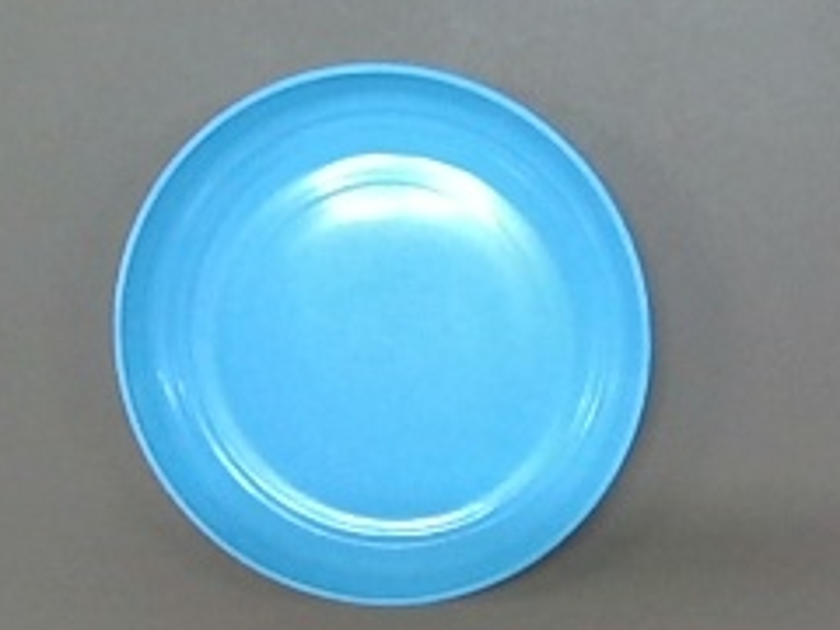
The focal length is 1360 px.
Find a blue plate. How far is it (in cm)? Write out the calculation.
Pixel: (386, 341)
Edges: (383, 64), (383, 603)
Apparent span = 603 - 64 = 539 px
Real span: about 19.8 cm
Depth = focal length * real span / apparent span = 1360 * 19.8 / 539 = 50.0 cm
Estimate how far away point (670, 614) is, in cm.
53.8
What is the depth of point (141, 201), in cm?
51.7
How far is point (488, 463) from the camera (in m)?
0.520
